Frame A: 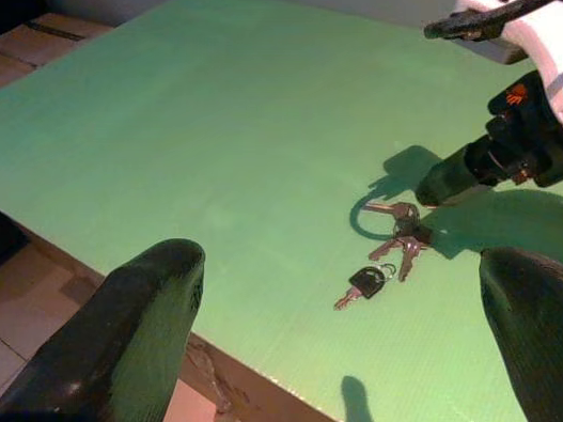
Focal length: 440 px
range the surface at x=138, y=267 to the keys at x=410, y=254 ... 0.26 m.
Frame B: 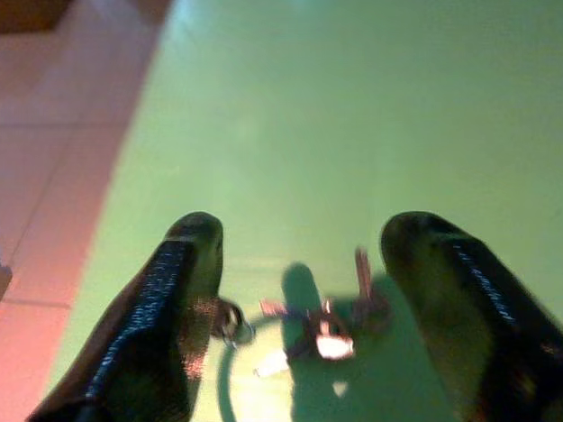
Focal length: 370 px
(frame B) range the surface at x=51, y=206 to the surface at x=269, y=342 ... 0.96 m.
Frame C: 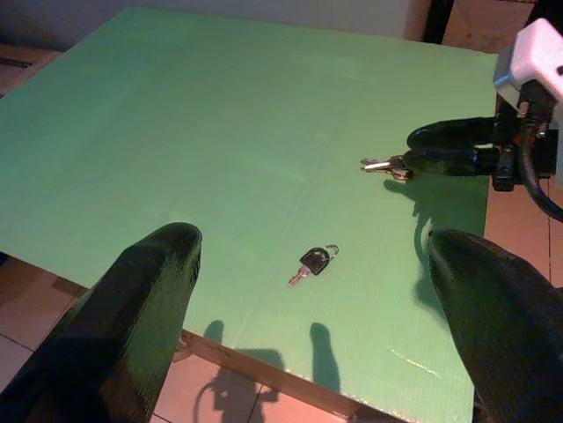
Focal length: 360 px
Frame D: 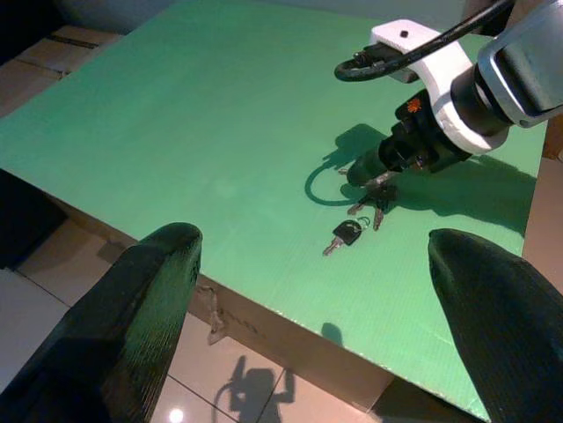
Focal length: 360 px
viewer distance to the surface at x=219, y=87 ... 0.45 m.
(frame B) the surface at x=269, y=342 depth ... 0.17 m.
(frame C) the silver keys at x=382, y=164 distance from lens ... 0.36 m.
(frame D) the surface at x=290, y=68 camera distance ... 0.46 m.
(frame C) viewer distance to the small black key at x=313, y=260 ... 0.30 m.
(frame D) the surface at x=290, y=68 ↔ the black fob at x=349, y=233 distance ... 0.26 m.
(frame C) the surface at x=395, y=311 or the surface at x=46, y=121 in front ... The surface at x=395, y=311.
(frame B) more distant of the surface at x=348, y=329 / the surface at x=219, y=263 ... The surface at x=348, y=329.
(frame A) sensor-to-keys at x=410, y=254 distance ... 0.31 m.
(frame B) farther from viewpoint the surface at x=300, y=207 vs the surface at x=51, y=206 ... The surface at x=51, y=206.
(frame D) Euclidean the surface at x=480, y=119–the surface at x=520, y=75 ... 0.03 m.
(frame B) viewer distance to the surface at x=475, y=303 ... 0.07 m.
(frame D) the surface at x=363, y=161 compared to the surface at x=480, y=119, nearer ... The surface at x=480, y=119.
